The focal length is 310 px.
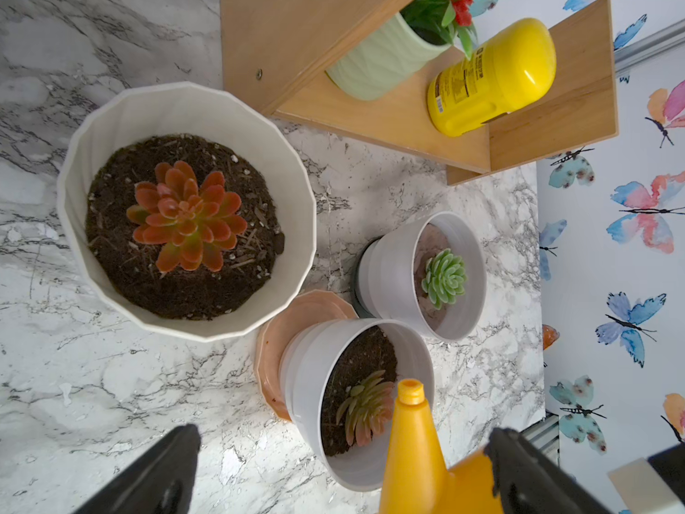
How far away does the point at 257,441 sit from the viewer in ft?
1.02

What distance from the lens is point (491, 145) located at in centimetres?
47.3

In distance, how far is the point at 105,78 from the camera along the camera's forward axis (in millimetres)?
260

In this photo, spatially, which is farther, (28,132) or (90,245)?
(28,132)

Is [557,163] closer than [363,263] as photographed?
No

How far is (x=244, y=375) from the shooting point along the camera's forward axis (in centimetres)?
30.8

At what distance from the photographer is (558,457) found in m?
0.74

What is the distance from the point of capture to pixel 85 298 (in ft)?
0.79

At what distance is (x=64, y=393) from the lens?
22.9 cm

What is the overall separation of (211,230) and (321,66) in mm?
128

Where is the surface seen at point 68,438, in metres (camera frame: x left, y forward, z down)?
(0.206, 0.228, 0.128)

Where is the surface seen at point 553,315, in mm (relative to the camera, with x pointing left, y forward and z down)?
(-532, 772, 138)

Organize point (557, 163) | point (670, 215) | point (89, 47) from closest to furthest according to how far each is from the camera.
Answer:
point (89, 47), point (670, 215), point (557, 163)

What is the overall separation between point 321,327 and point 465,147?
12.35 inches

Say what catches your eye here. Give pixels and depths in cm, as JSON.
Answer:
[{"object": "peach saucer", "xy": [275, 336], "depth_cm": 32.5}, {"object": "wooden shelf", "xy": [375, 125], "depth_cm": 33.5}, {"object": "cream ribbed pot", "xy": [185, 108], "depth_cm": 19.4}]

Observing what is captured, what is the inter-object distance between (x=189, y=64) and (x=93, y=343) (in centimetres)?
24.7

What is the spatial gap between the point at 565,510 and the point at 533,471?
0.01 metres

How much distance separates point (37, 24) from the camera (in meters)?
0.24
